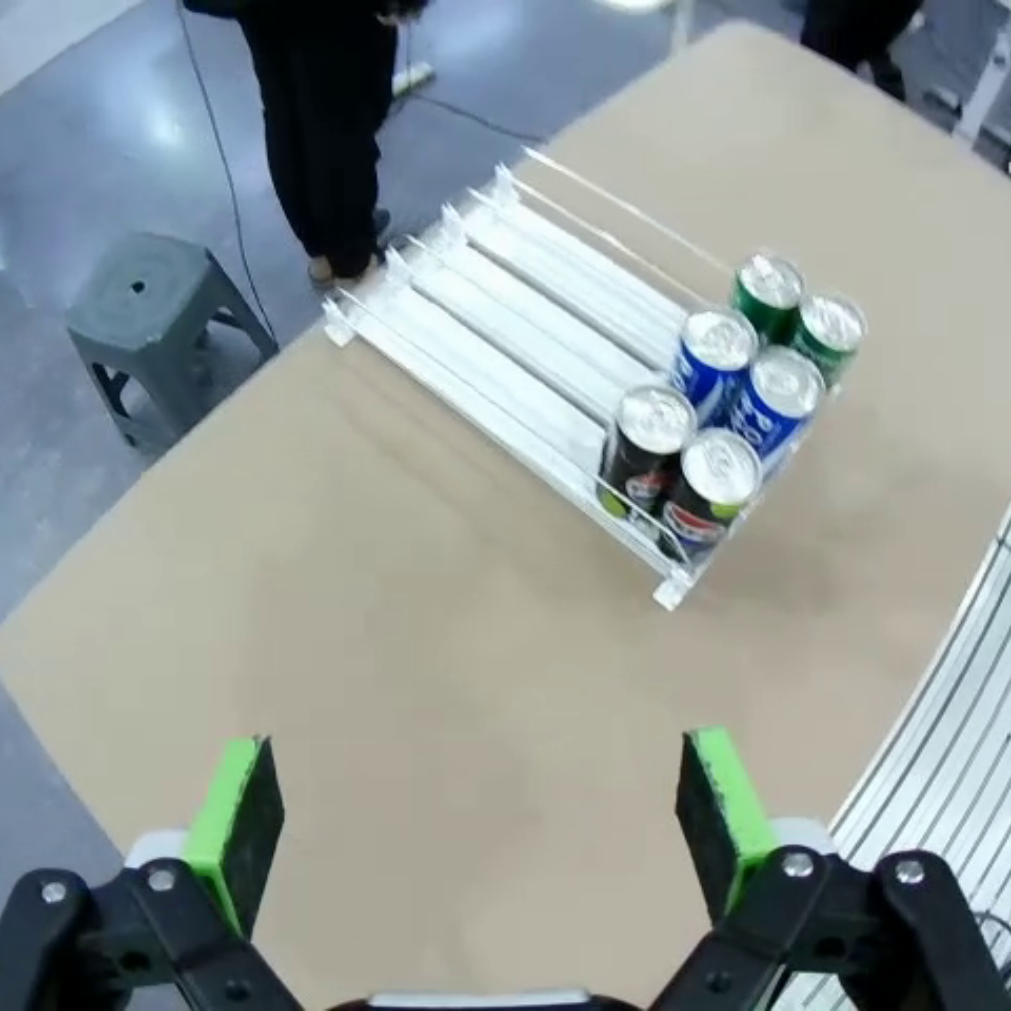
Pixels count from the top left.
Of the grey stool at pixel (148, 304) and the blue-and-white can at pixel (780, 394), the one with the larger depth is the grey stool.
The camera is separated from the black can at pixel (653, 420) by 48cm.
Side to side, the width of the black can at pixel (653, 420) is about 5cm.
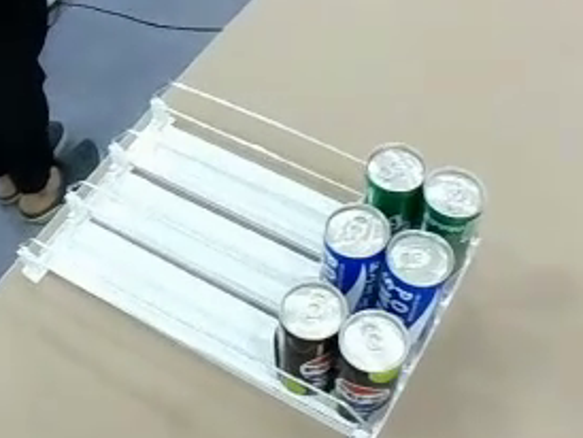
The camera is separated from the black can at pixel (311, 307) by 58cm.
